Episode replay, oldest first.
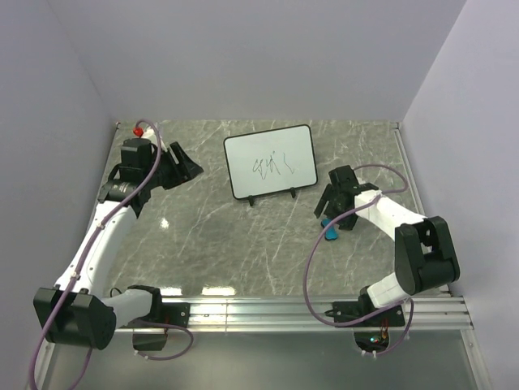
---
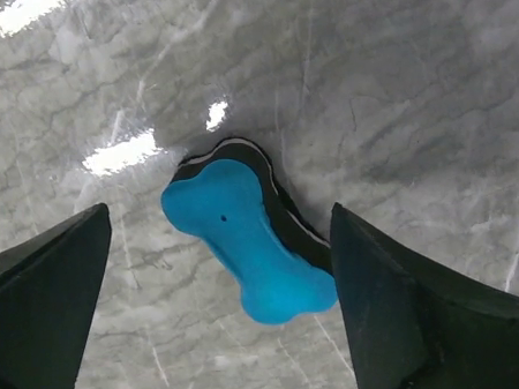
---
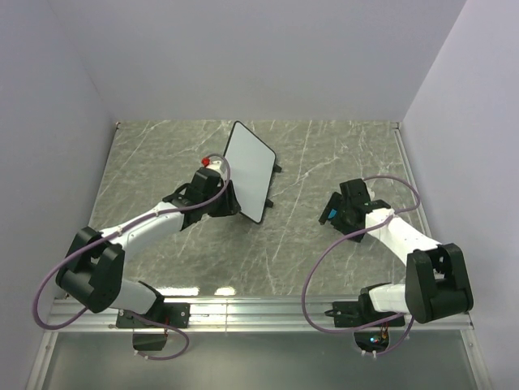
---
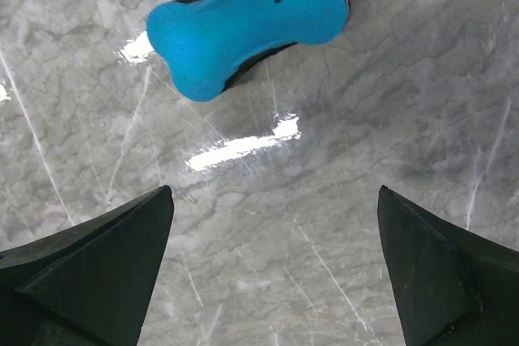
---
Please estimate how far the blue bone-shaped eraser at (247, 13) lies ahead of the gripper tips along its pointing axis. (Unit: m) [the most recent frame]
0.033
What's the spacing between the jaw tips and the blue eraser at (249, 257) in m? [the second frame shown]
0.021
